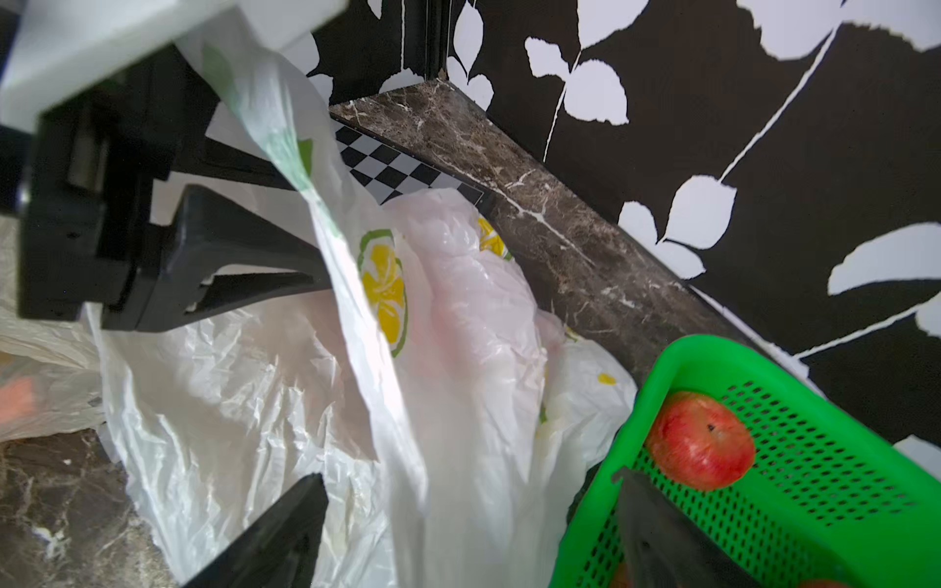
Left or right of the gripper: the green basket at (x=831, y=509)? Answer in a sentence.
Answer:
Relative to the gripper, the green basket at (x=831, y=509) is on the right.
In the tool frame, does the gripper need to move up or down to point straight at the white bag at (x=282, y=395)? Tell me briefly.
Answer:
Go down.
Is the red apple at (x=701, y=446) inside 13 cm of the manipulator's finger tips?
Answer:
No
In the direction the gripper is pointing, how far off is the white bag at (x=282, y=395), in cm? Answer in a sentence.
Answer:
Depth-wise, along the approach, the white bag at (x=282, y=395) lies in front of the fingers by 7.5 cm.
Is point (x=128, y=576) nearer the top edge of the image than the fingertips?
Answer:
No.
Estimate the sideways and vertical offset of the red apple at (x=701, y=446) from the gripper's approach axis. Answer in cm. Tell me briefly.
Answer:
Move 17.7 cm to the right and 12.0 cm down.
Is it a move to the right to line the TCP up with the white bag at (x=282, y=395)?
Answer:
No
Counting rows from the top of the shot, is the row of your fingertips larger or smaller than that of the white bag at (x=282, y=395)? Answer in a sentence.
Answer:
The row number is larger for the fingertips.
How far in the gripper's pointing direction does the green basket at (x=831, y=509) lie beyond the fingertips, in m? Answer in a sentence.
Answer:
The forward distance from the fingertips along the approach axis to the green basket at (x=831, y=509) is 0.119 m.
